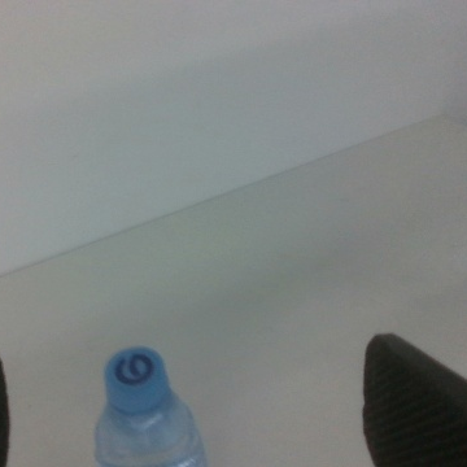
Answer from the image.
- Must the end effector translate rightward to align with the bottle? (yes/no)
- no
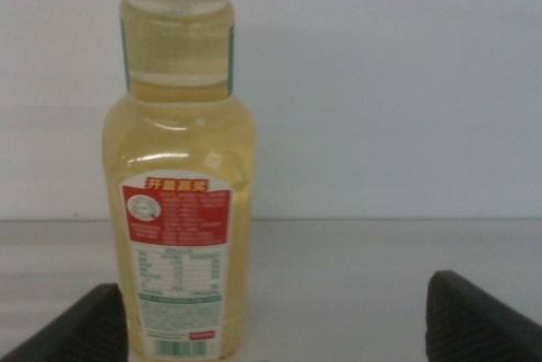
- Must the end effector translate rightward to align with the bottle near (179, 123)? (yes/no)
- no
